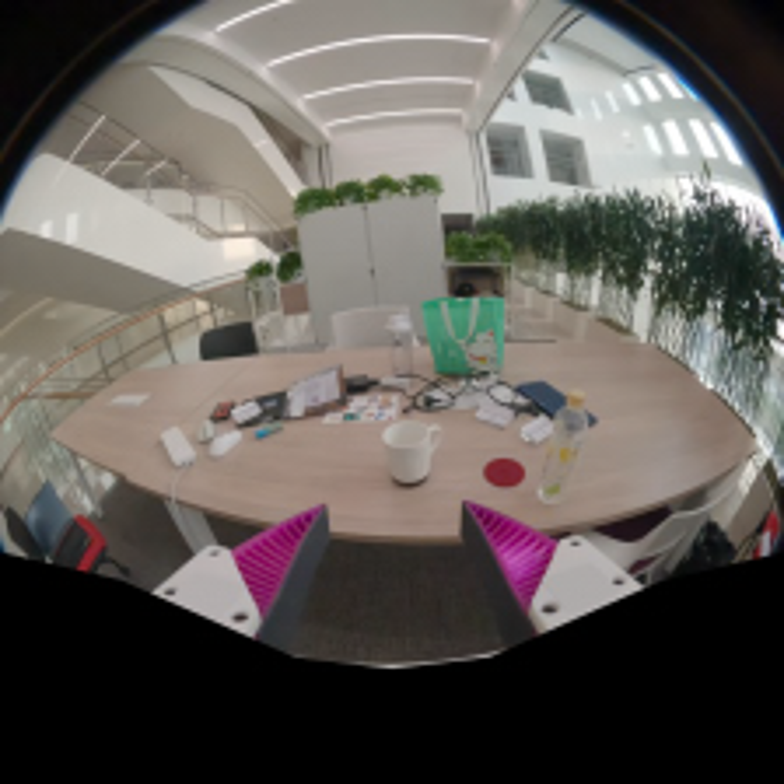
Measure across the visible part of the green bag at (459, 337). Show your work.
Actual span ≈ 24.6 cm
Edges: (428, 337), (502, 337)
Span in pixels = 502 - 428 = 74 px
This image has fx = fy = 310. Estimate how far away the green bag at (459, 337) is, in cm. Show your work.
Depth = focal length × actual span / span in pixels = 310 × 24.6 / 74 = 103.1 cm
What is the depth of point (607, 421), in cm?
69.0
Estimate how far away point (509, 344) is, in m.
1.31
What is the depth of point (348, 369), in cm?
120.4
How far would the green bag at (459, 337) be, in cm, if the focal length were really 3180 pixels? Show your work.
Depth = focal length × actual span / span in pixels = 3180 × 24.6 / 74 = 1057.1 cm
